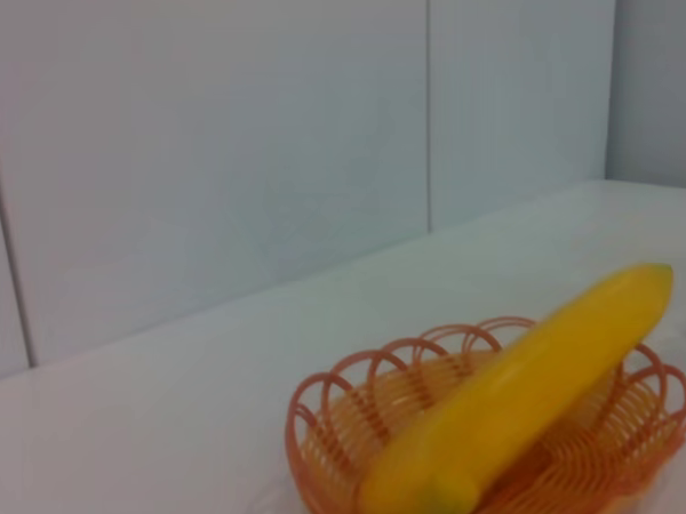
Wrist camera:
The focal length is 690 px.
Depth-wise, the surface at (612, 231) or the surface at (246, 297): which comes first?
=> surface at (246, 297)
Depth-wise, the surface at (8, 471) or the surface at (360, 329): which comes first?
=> surface at (8, 471)
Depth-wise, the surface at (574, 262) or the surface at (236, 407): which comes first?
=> surface at (236, 407)
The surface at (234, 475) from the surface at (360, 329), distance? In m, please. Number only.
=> 0.170
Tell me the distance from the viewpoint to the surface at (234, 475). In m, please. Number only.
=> 0.317
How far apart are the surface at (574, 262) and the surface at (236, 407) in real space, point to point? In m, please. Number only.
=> 0.333
